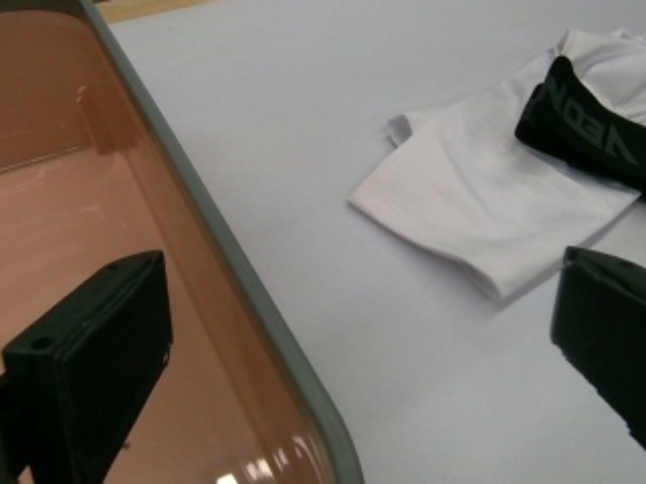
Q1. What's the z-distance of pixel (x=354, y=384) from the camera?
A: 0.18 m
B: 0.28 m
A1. A: 0.18 m

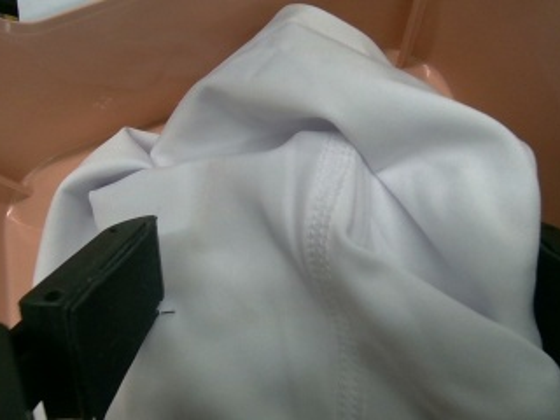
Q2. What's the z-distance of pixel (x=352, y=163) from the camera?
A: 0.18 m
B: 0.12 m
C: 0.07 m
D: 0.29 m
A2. C: 0.07 m

